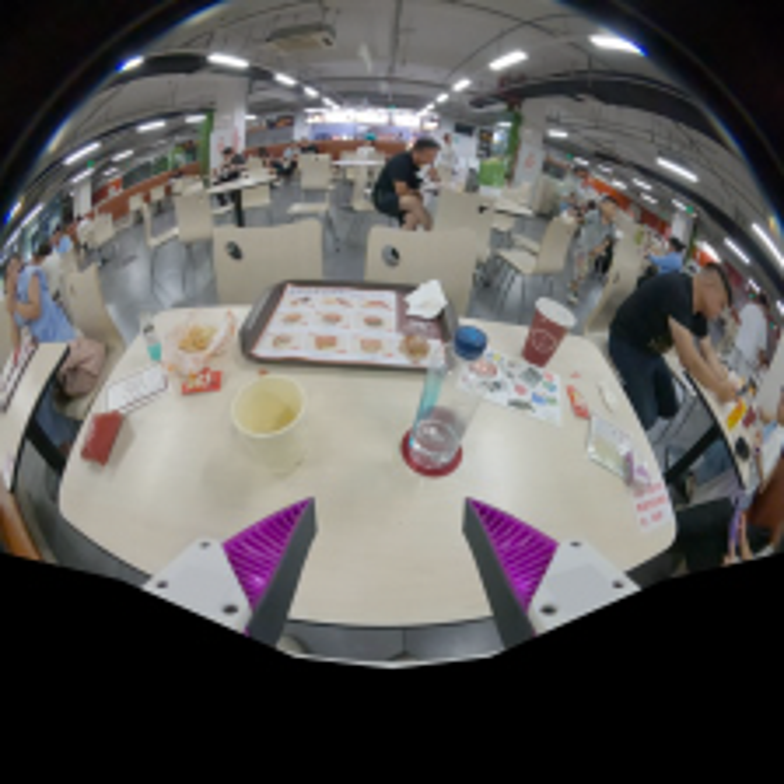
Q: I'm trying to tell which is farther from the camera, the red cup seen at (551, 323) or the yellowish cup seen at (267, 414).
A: red cup
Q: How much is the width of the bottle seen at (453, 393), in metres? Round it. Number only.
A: 0.05
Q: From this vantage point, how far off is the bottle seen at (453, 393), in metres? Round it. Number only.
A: 0.29
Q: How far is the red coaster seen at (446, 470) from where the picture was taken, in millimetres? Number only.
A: 411
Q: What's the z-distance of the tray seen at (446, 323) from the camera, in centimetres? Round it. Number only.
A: 61
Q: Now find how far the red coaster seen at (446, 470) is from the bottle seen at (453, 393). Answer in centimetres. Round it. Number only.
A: 17
